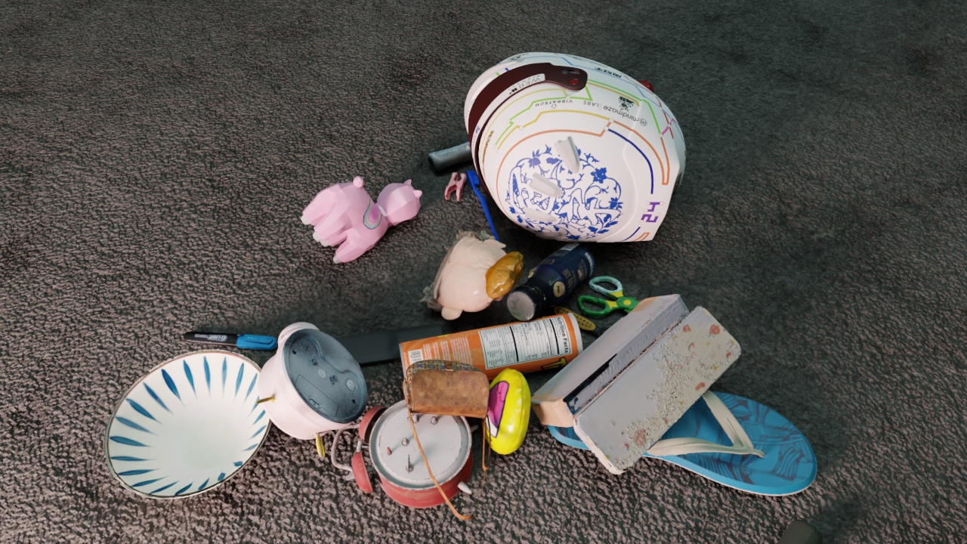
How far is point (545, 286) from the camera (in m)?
0.849
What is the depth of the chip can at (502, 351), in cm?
83.0
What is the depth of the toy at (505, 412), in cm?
76.4
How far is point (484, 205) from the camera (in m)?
1.014
